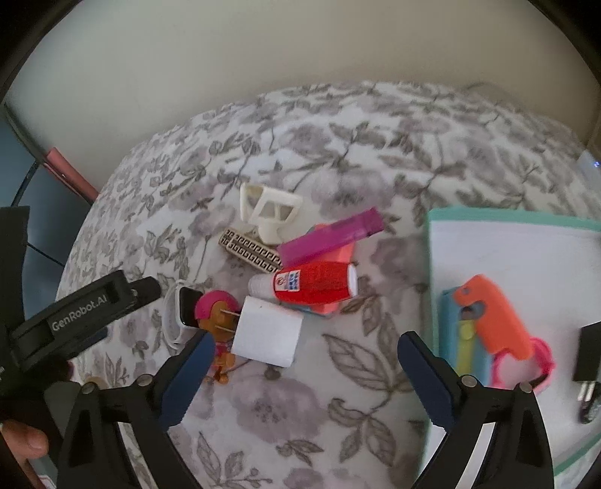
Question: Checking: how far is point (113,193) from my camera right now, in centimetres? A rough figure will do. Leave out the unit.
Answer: 44

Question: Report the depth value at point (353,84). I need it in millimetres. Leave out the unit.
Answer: 306

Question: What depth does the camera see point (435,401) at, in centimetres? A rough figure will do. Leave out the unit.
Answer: 7

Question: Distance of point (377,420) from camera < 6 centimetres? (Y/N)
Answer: N

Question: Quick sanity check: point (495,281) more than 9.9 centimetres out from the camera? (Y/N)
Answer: Y

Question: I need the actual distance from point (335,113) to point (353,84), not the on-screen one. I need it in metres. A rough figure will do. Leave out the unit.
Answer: 0.11

